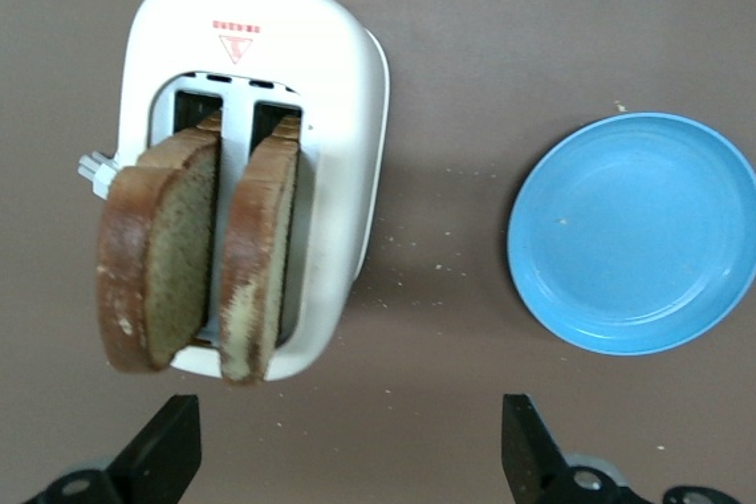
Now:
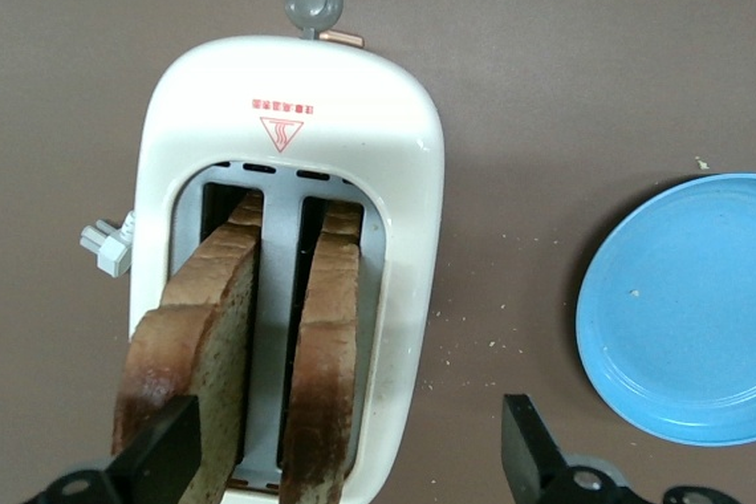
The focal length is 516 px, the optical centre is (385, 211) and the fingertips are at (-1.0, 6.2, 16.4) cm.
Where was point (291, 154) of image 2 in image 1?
[243, 66]
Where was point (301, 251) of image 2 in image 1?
[252, 146]
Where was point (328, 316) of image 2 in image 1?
[262, 177]
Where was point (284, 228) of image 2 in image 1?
[239, 128]
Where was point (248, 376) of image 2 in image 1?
[211, 254]
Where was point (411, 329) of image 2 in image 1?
[342, 209]
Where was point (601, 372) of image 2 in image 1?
[534, 293]
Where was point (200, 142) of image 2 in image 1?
[172, 56]
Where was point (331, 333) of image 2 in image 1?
[261, 183]
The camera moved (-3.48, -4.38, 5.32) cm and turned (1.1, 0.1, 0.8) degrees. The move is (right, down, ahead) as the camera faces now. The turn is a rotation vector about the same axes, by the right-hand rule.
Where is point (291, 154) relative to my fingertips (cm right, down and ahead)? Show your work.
In image 1: (243, 66)
Lens distortion: small
Without the rotation = (243, 66) rotated by (-1.1, -0.1, -0.8) degrees = (241, 79)
Disparity in y = 79 − 154 = -75 px
Pixels from centre = 79 − 211 = -132 px
Depth = (focal length × move down − pixels from centre × move ahead) / disparity = (516 × (-4.38) − (-132) × 5.32) / (-75) = (-2260.08 − (-702.24)) / (-75) = -1557.84 / (-75) = 20.8 cm
Right of the camera = (x − centre x) × depth / focal length = (291 − 385) × 20.8 / 516 = -3.8 cm
Down from the camera = (y − centre y) × depth / focal length = (154 − 211) × 20.8 / 516 = -2.3 cm
Offset = (right, down, depth) − fingertips = (-3.8, -2.3, 20.8) − (-1.0, 6.2, 16.4) = (-2.8, -8.5, 4.4) cm
If I closed now, would that point be between the fingertips? no
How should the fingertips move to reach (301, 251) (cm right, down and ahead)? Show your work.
In image 1: (252, 146)
Lens distortion: small
Without the rotation = (252, 146) rotated by (-1.1, -0.1, -0.8) degrees = (251, 158)
Disparity in y = 158 − 251 = -93 px
Pixels from centre = 158 − 211 = -53 px
Depth = (focal length × move down − pixels from centre × move ahead) / disparity = (516 × (-4.38) − (-53) × 5.32) / (-93) = (-2260.08 − (-281.96)) / (-93) = -1978.12 / (-93) = 21.3 cm
Right of the camera = (x − centre x) × depth / focal length = (301 − 385) × 21.3 / 516 = -3.5 cm
Down from the camera = (y − centre y) × depth / focal length = (251 − 211) × 21.3 / 516 = 1.7 cm
Offset = (right, down, depth) − fingertips = (-3.5, 1.7, 21.3) − (-1.0, 6.2, 16.4) = (-2.5, -4.5, 4.9) cm
If I closed now, would that point be between the fingertips? no
